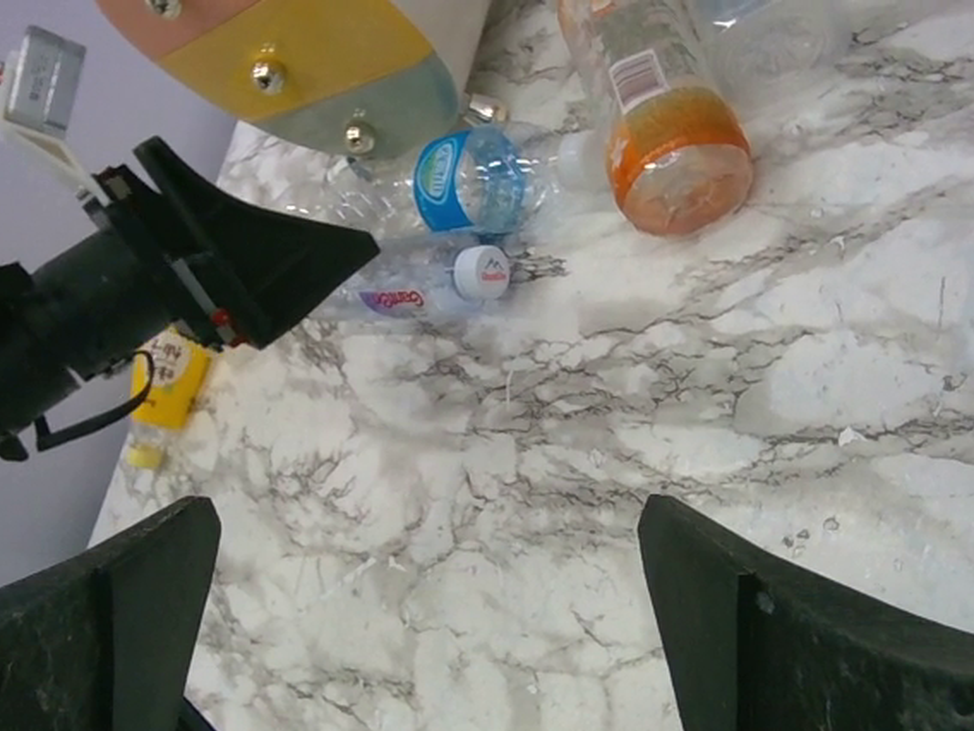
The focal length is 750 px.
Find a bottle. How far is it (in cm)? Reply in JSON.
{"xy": [678, 150], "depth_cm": 33.4}
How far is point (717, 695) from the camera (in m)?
0.108
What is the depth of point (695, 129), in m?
0.335
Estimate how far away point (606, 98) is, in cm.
37.1
